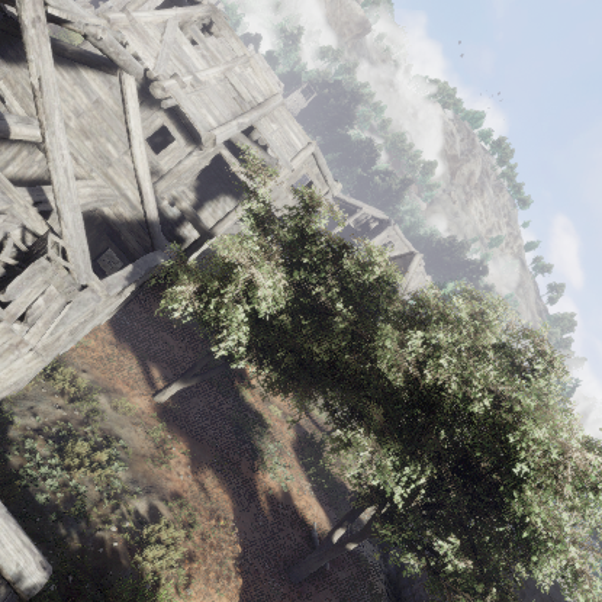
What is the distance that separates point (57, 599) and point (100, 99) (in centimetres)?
1180

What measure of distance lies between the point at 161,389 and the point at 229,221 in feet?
28.2

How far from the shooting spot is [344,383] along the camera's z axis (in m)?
11.0

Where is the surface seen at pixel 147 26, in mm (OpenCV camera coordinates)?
(-5330, -9452, 15734)

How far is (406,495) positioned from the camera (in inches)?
363

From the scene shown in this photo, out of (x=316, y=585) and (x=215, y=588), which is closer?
(x=215, y=588)

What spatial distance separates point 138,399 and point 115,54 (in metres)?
8.97

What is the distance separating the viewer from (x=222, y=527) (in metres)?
11.2

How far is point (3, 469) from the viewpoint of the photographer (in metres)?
8.54

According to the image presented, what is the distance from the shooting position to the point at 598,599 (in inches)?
323

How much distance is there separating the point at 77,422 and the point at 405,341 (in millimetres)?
7772

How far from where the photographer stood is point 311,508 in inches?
593

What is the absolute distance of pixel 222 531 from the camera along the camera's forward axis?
36.2 ft

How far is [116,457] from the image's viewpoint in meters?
10.5

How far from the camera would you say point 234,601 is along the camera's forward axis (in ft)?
31.6

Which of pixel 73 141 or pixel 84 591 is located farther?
pixel 73 141

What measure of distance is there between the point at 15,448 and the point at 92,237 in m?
6.76

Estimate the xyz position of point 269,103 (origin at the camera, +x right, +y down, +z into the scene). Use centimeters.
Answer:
(-135, -810, 1899)

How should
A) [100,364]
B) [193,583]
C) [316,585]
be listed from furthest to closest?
[100,364], [316,585], [193,583]

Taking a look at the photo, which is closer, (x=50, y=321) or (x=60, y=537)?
(x=50, y=321)

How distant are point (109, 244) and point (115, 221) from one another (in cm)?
78

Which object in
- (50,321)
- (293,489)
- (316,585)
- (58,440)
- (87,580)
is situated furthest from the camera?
(293,489)

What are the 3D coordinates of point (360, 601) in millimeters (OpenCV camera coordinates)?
(1667, 8584, 13390)
